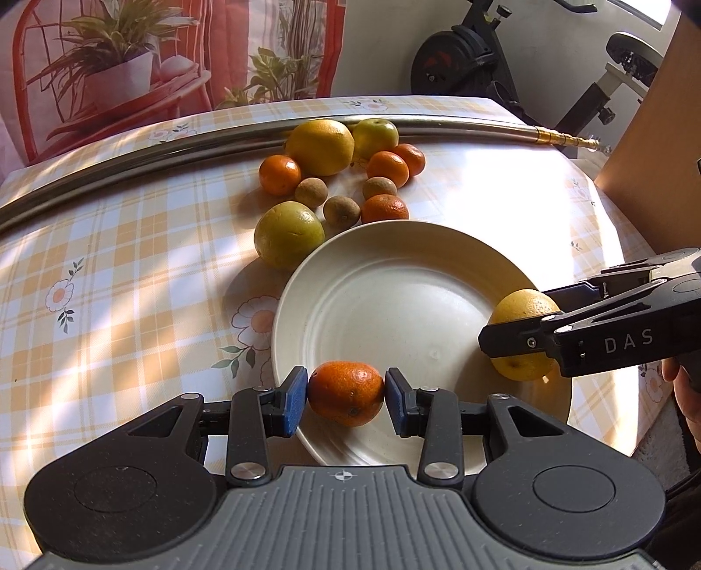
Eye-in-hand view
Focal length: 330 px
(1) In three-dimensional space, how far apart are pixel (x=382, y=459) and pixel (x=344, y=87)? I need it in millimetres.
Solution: 1514 millimetres.
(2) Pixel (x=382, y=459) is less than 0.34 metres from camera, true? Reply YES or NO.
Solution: YES.
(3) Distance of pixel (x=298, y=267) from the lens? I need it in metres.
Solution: 0.197 metres.
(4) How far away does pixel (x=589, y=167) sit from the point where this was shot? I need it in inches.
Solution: 20.6 inches.
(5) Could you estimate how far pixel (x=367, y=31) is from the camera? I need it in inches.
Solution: 41.7 inches.
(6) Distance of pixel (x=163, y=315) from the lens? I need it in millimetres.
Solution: 197 millimetres.
